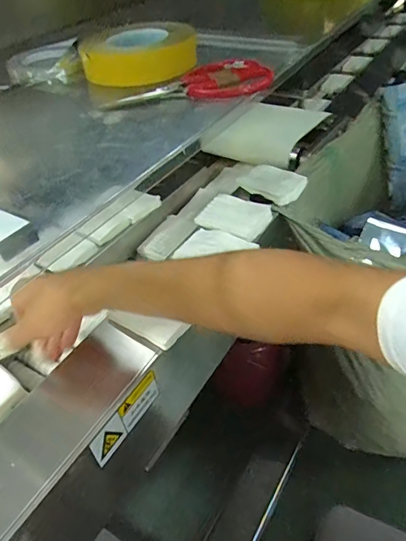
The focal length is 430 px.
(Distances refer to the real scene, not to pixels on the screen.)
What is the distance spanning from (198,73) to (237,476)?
106.7 cm

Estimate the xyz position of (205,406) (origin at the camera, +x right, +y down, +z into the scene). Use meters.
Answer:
(0.007, 0.379, 1.194)

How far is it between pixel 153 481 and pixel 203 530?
7.22 inches

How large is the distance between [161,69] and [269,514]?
1109mm

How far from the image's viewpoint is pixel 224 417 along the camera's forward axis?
119.4 cm

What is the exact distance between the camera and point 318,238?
0.726 meters

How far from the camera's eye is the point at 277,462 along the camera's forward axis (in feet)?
3.871

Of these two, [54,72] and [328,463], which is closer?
[54,72]

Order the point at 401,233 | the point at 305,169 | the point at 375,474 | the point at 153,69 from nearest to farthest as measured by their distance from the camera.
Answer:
the point at 153,69 → the point at 305,169 → the point at 401,233 → the point at 375,474

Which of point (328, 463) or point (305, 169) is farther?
point (328, 463)

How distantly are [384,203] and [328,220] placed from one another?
0.147 meters

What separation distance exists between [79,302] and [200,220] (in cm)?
30.3

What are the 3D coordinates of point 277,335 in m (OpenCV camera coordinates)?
(0.072, 0.063, 0.414)

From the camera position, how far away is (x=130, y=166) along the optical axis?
37.0 centimetres

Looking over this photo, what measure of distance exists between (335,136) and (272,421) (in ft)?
2.467

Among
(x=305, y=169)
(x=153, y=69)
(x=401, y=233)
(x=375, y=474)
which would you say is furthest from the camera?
(x=375, y=474)

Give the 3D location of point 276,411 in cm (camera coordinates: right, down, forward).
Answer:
(19.8, 38.2, 116.3)

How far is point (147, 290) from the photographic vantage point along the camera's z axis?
0.421 m

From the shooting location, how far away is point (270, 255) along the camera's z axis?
15.75 inches

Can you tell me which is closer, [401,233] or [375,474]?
[401,233]

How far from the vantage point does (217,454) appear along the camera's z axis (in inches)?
47.35

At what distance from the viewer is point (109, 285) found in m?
0.419

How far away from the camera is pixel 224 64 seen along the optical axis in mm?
507
